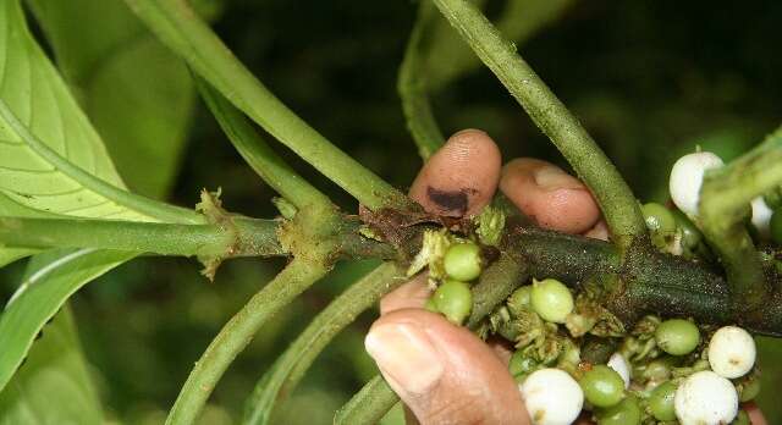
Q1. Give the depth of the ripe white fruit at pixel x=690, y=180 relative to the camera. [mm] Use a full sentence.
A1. The distance from the camera to the ripe white fruit at pixel x=690, y=180 is 278 millimetres.

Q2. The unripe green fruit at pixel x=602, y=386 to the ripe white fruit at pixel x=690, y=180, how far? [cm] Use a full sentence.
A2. The real-world distance between the unripe green fruit at pixel x=602, y=386 and the ripe white fruit at pixel x=690, y=180 is approximately 4.2 centimetres.

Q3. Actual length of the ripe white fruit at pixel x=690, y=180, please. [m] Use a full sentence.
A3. Based on the photo, the length of the ripe white fruit at pixel x=690, y=180 is estimated at 0.011 metres.

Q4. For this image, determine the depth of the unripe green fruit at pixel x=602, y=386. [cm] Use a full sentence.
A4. From where the picture was taken, the unripe green fruit at pixel x=602, y=386 is about 26.7 centimetres away.

